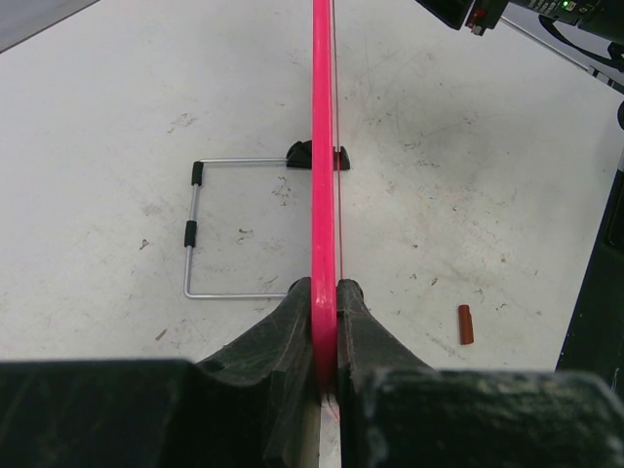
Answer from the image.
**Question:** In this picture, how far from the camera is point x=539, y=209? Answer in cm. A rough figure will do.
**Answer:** 51 cm

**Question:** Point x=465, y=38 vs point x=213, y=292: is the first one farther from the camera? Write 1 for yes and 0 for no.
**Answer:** 1

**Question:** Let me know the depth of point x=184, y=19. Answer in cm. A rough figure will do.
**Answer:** 57 cm

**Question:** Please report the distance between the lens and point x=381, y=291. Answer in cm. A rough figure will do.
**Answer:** 43 cm

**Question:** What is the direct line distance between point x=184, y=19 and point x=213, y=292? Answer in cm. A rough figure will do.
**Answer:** 38 cm

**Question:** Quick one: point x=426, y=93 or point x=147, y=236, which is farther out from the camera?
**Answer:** point x=426, y=93

